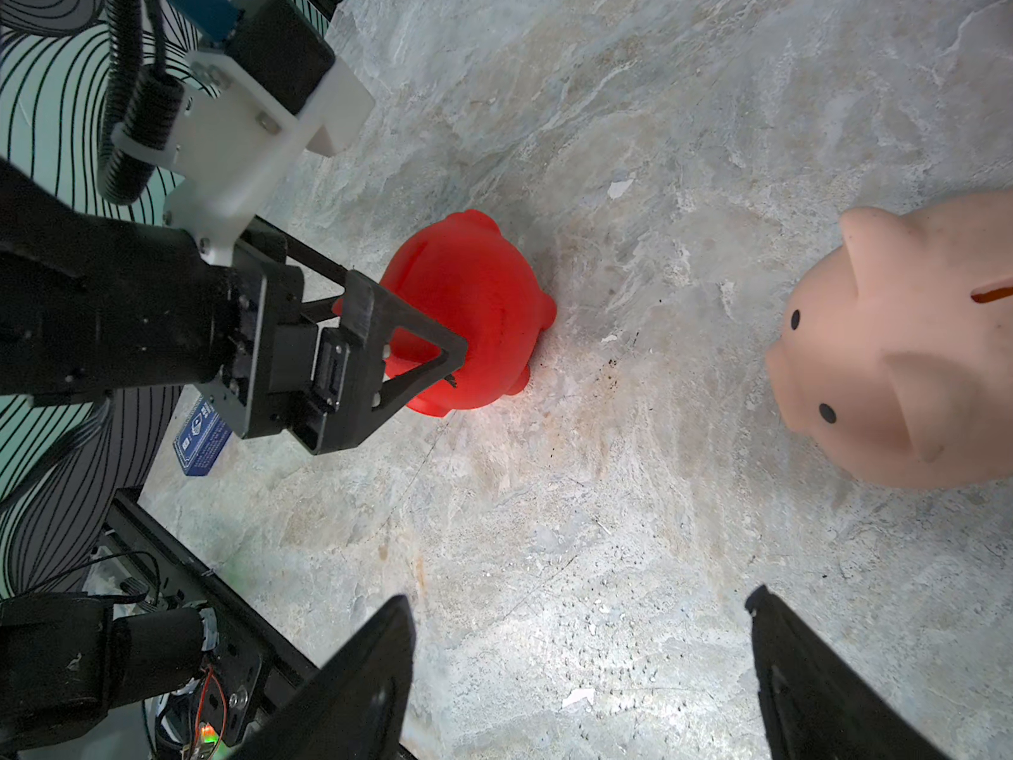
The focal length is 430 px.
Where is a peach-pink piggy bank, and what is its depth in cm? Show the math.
Position in the image: (974, 369)
Endpoints: (956, 198), (989, 479)
Apparent span = sqrt((989 - 956)**2 + (479 - 198)**2) = 283 px
True span ~ 9.2 cm
Distance from the camera = focal length * true span / apparent span = 430 * 9.2 / 283 = 14.0 cm
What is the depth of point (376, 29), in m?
0.56
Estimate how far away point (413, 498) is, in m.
0.34
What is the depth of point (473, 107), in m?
0.43
